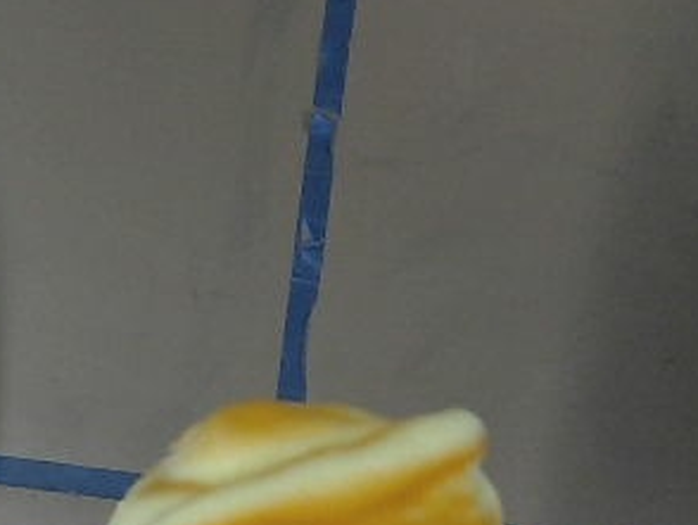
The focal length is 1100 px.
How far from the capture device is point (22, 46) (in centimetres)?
36.8

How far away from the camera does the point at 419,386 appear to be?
376 millimetres

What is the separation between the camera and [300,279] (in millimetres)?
374

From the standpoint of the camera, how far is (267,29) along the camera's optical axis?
0.377 meters

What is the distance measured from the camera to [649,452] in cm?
38.2

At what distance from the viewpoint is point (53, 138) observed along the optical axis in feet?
1.206

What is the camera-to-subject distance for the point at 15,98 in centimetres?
36.7

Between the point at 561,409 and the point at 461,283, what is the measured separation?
5.4 cm

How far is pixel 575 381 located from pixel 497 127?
89 mm

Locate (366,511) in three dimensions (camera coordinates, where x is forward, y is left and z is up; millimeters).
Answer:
(126, -2, -28)

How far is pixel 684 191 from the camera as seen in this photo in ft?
1.273

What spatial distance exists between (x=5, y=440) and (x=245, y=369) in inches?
3.35

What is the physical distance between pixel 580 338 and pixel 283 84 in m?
0.131

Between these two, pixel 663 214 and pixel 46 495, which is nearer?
pixel 46 495

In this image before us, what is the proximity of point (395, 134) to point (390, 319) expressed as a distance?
0.204 ft

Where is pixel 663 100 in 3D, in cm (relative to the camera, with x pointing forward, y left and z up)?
(38.9, -10.3, 5.3)

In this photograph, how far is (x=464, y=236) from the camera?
380 mm

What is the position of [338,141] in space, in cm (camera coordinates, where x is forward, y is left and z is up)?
(37.7, 0.4, 4.1)

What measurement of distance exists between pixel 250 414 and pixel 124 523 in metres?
0.022
